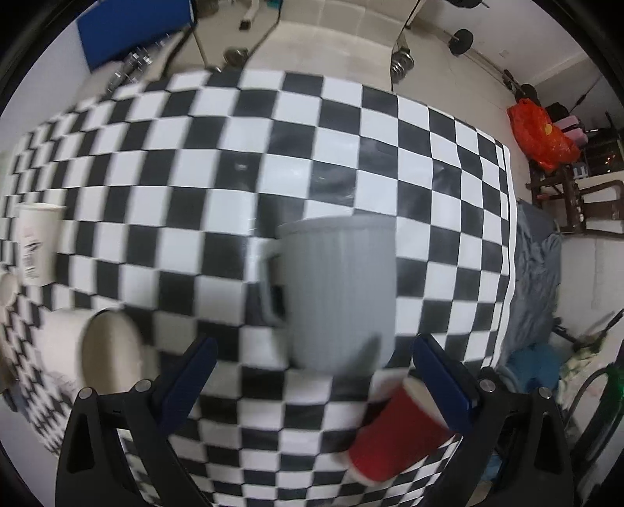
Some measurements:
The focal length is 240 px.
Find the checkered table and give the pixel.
(273,129)
